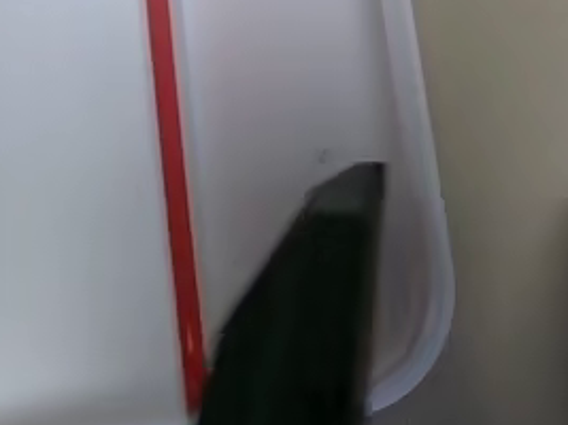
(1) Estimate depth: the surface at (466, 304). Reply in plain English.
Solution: In camera coordinates, the surface at (466, 304) has a depth of 121 millimetres.
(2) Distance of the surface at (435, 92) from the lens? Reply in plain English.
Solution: The camera depth at the surface at (435, 92) is 127 millimetres.
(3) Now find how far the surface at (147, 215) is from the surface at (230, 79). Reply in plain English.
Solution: The straight-line distance between the surface at (230, 79) and the surface at (147, 215) is 24 millimetres.
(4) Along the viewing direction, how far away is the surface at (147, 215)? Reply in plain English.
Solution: From where the picture was taken, the surface at (147, 215) is about 131 millimetres away.
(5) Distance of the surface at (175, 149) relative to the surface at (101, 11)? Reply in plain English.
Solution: Between the surface at (101, 11) and the surface at (175, 149), the distance is 26 millimetres.
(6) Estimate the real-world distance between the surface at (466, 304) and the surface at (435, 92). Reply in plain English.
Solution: The actual distance between the surface at (466, 304) and the surface at (435, 92) is close to 33 millimetres.
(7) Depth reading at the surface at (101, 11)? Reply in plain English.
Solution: From the look of it, the surface at (101, 11) is 138 millimetres from the camera.
